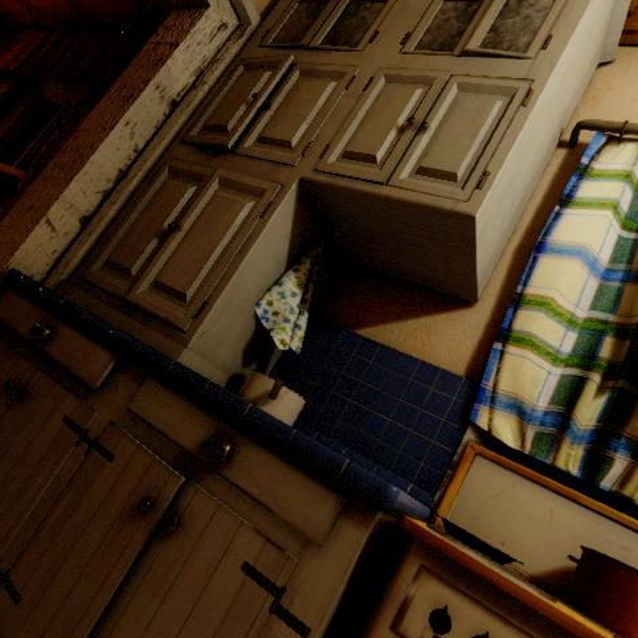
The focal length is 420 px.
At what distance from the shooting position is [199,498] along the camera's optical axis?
886mm

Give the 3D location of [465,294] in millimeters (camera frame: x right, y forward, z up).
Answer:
(535, 1557, 84)

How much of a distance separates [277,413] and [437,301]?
76cm

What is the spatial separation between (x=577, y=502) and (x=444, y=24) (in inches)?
65.0

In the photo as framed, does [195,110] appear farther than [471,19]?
Yes

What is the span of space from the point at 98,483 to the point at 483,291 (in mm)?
1394

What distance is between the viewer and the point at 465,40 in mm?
1505

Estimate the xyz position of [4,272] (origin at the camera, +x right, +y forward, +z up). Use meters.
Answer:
(-1.10, 1.50, 0.16)

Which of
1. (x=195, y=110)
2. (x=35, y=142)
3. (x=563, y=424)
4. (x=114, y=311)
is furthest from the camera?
(x=35, y=142)

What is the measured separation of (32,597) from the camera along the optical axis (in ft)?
2.95

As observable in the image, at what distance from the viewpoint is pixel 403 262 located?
160cm

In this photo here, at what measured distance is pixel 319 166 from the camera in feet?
4.77

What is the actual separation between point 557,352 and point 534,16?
110 cm

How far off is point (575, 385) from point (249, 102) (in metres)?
1.55

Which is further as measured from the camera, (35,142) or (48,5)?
(48,5)

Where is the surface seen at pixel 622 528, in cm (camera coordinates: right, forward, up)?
(82, 110, -57)

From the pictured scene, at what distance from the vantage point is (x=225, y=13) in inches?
75.2

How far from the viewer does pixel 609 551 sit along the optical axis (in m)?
1.09

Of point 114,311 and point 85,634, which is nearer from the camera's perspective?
point 85,634

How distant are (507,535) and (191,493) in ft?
2.97

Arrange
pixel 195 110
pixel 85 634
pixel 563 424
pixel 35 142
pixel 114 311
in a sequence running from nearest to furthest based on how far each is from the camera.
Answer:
pixel 85 634
pixel 563 424
pixel 114 311
pixel 195 110
pixel 35 142

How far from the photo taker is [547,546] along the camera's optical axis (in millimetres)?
1135

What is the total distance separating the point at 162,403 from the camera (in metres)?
1.03
